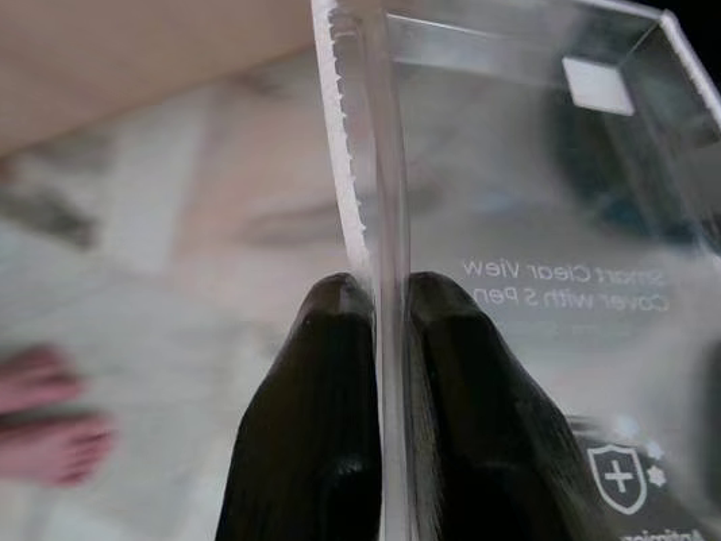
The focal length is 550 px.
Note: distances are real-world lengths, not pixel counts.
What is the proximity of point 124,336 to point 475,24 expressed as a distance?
0.827 meters

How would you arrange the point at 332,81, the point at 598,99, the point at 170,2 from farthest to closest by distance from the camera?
the point at 170,2
the point at 598,99
the point at 332,81

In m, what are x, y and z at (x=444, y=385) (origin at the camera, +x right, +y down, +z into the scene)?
(0.010, 0.014, 0.067)

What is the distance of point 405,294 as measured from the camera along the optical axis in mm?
92

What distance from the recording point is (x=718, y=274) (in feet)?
0.445

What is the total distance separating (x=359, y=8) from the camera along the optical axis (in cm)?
13.0

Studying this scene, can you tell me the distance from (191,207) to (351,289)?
79.7 cm

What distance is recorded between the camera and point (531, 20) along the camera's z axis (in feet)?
0.489

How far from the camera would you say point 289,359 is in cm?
7.3

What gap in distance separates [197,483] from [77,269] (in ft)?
1.269

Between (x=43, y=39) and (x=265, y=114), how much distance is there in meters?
0.416

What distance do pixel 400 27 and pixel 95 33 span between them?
1.329 feet

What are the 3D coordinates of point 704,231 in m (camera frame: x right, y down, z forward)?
(0.087, -0.010, 0.140)

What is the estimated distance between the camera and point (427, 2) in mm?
140

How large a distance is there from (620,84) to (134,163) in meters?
0.823

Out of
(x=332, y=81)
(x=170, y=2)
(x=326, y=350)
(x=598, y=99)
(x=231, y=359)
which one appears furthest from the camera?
(x=231, y=359)

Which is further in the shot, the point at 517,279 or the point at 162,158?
the point at 162,158

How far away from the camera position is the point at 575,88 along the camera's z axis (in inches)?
5.99

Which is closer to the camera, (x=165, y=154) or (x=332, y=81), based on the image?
(x=332, y=81)

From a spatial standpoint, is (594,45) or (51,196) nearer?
(594,45)

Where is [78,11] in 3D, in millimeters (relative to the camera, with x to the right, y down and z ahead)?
(-218, -201, 406)

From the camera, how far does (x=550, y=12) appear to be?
0.148m

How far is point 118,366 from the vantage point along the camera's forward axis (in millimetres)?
849
